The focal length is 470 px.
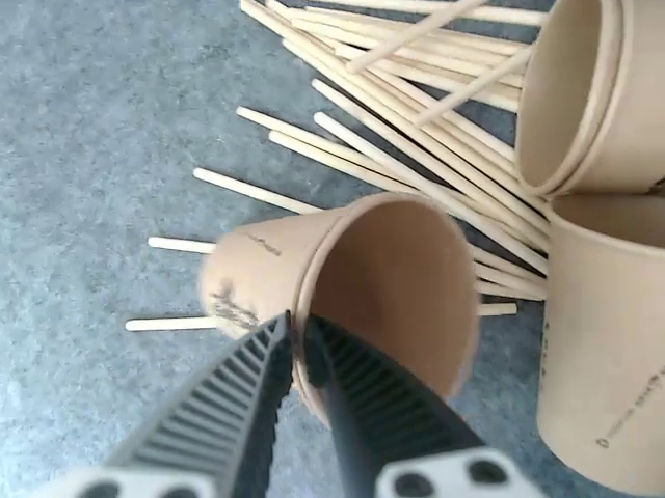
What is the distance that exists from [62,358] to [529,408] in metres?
0.242

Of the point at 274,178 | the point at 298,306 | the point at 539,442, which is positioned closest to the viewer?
the point at 298,306

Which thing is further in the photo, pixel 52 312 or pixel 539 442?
pixel 52 312

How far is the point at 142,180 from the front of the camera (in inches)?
10.08

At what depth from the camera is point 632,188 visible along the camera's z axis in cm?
15.8

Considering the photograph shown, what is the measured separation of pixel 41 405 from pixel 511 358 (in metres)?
0.252

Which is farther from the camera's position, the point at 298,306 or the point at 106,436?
the point at 106,436

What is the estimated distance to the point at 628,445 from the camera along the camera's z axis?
0.146m

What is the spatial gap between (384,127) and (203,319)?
0.132 metres

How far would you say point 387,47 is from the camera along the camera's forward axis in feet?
0.672

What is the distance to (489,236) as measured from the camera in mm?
208

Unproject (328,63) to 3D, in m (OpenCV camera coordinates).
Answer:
(-0.001, -0.090, 0.227)

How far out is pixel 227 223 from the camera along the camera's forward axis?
244 millimetres

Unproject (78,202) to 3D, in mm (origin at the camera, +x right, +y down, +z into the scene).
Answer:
(-141, -26, 264)

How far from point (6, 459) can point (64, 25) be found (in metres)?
0.253

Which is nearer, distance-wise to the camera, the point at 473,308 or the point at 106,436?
the point at 473,308

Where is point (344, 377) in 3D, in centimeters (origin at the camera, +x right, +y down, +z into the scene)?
(0.3, 2.8, 10.2)

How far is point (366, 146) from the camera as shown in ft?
0.720

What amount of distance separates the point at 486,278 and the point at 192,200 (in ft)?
0.501

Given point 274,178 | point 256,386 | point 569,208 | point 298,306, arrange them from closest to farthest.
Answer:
point 256,386
point 298,306
point 569,208
point 274,178

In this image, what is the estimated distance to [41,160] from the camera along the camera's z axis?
0.271 m

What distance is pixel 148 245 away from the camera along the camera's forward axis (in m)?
0.253

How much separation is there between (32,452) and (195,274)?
141mm
